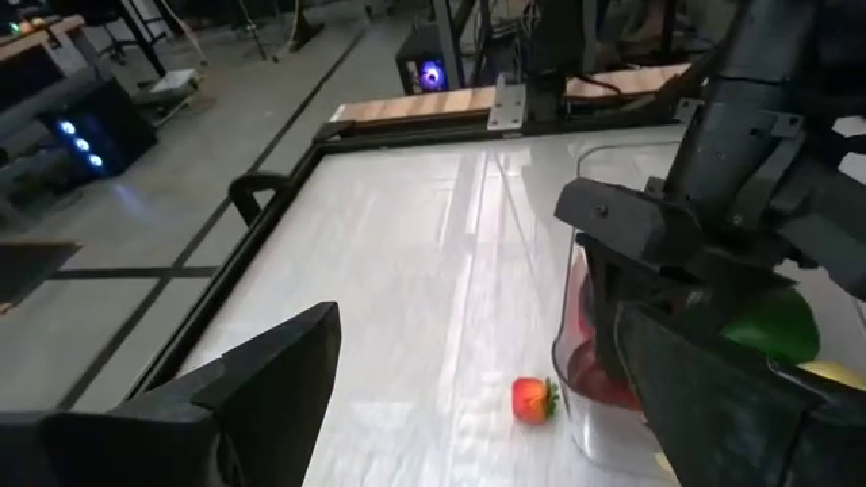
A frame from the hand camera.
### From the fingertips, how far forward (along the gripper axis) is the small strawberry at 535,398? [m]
0.168

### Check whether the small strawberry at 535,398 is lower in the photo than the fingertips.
yes

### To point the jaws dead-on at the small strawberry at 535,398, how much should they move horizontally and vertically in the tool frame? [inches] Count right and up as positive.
[2.4, -6.2]

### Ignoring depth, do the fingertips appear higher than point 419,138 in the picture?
no

